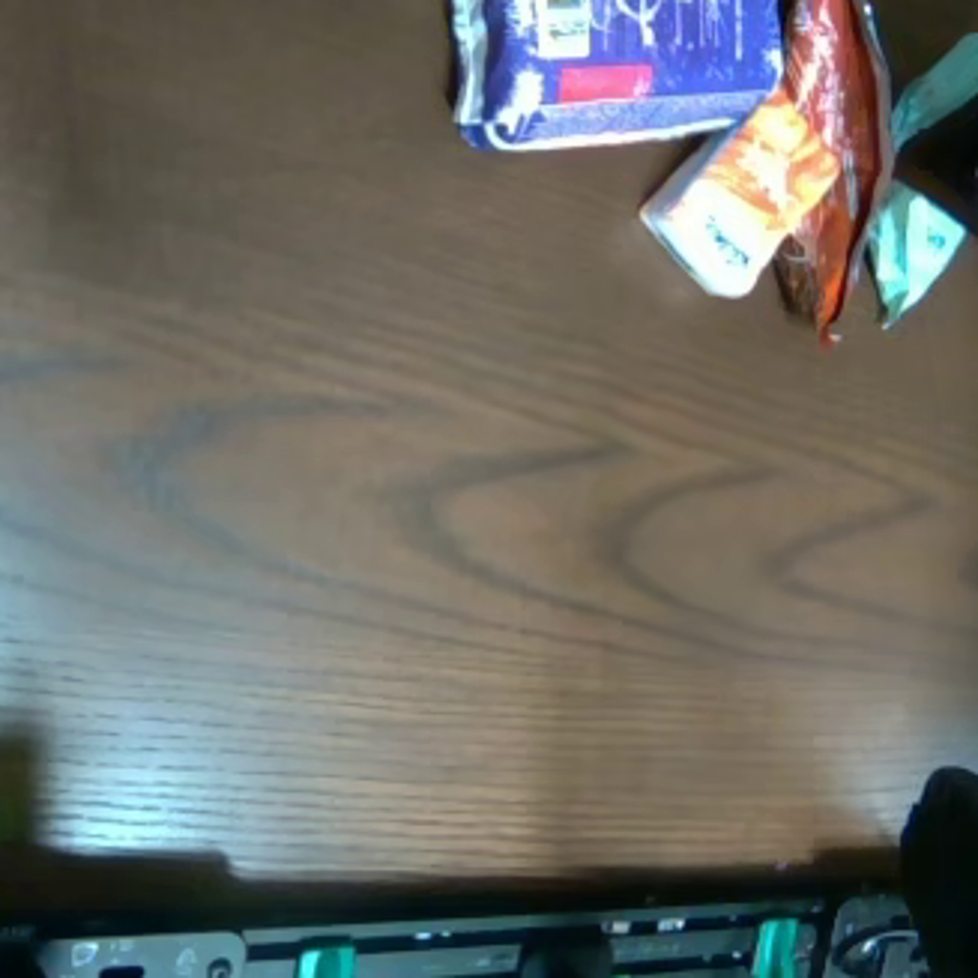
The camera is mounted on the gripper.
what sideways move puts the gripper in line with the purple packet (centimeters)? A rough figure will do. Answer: It comes to 7 cm to the right.
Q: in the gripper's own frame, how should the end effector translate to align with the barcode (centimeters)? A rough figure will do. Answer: Slide 4 cm to the right and 7 cm up.
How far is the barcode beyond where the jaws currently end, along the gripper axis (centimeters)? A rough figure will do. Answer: 30 cm in the pointing direction.
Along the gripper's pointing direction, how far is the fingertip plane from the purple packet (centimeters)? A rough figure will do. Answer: Roughly 31 cm.
